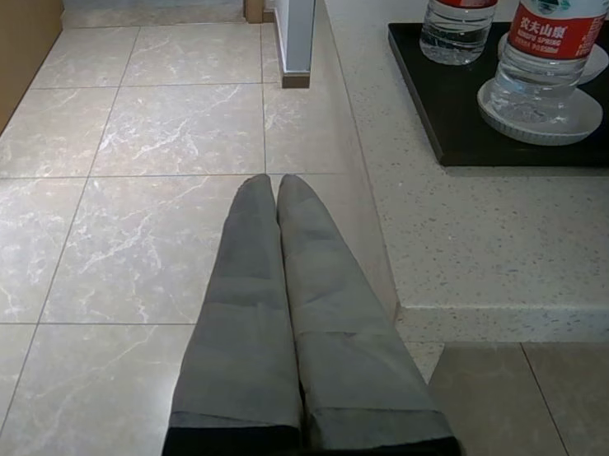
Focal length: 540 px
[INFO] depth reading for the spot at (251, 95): 226 cm
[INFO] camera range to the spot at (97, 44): 259 cm
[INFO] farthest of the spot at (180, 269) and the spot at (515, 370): the spot at (180, 269)
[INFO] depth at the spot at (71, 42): 261 cm
